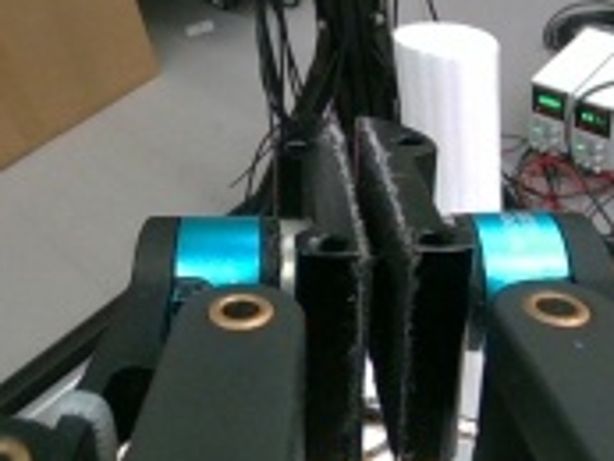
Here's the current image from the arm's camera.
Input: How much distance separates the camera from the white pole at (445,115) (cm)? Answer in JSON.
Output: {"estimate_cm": 15.2}
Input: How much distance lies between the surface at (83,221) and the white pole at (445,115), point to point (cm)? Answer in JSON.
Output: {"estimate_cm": 144.2}
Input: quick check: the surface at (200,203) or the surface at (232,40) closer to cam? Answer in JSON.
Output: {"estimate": "surface at (200,203)"}
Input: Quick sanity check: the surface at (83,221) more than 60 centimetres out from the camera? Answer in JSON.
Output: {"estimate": true}
